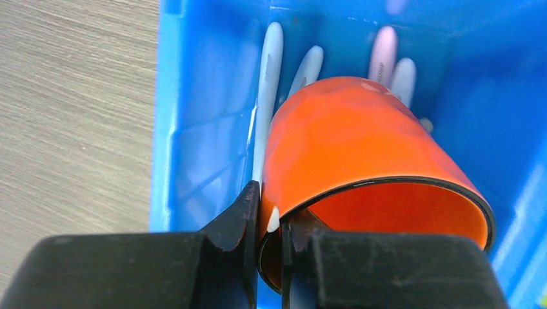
Input: Find the distance between the surface at (121,120) and the camera.
Output: ~25.2 centimetres.
Input: Estimate the distance from the camera to the surface at (126,245).
Output: ~3.3 centimetres.
Input: ok so the surface at (354,78) and the surface at (83,196), which one is further away from the camera in this shot
Output: The surface at (83,196).
Input: Determine the distance from the surface at (339,40) to the surface at (188,102).
Output: ~12.4 centimetres.
